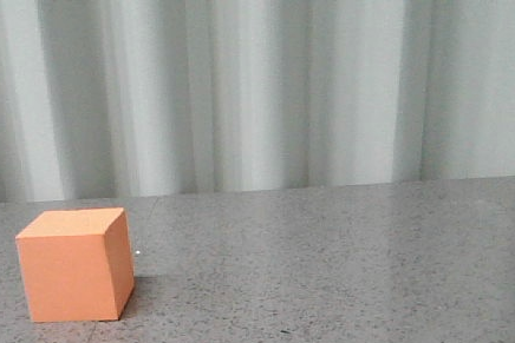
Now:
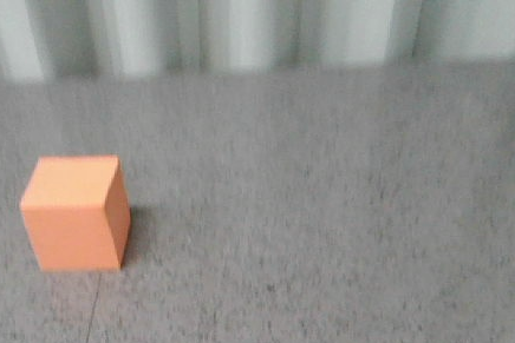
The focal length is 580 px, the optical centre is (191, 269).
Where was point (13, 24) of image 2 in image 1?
[40, 150]
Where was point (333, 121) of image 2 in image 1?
[346, 218]
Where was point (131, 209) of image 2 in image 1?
[136, 275]
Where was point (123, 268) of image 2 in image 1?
[121, 318]
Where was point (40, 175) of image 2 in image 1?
[41, 219]
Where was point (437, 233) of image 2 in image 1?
[469, 289]
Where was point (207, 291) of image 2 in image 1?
[213, 335]
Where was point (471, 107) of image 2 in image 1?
[486, 206]
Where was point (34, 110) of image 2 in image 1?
hidden
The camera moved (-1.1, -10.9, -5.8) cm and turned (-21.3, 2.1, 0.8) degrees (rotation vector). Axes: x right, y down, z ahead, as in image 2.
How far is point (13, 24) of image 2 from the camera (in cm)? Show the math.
In image 1: (40, 150)
Lens distortion: small
Without the rotation = (40, 150) rotated by (21.3, -2.1, -0.8) degrees = (-14, -106)
Shift in y = -106 - 24 = -130 px
Pixels from centre = -106 - 269 = -375 px
Depth = (focal length × move down - pixels from centre × move ahead) / shift = (580 × (-10.9) - (-375) × (-5.8)) / (-130) = (-6322 - 2175) / (-130) = -8497 / (-130) = 65.4 cm
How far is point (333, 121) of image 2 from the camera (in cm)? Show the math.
In image 1: (346, 218)
Lens distortion: small
Without the rotation = (346, 218) rotated by (21.3, -2.1, -0.8) degrees = (337, -19)
Shift in y = -19 - 121 = -140 px
Pixels from centre = -19 - 269 = -288 px
Depth = (focal length × move down - pixels from centre × move ahead) / shift = (580 × (-10.9) - (-288) × (-5.8)) / (-140) = (-6322 - 1670.4) / (-140) = -7992.4 / (-140) = 57.1 cm
